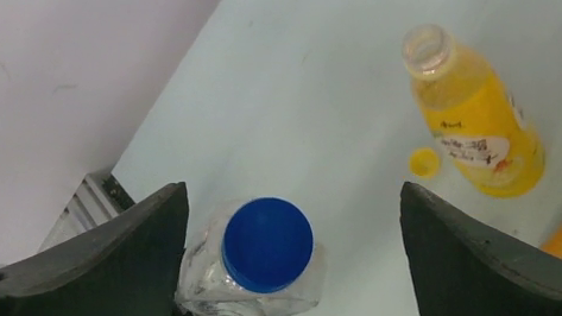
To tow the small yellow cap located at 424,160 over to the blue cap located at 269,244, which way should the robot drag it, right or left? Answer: left
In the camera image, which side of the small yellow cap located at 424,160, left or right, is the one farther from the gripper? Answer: right
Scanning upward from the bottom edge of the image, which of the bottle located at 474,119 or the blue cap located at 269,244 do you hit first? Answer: the blue cap
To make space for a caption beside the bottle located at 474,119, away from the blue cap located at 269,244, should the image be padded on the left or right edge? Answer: right
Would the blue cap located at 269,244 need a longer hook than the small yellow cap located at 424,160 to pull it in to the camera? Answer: no
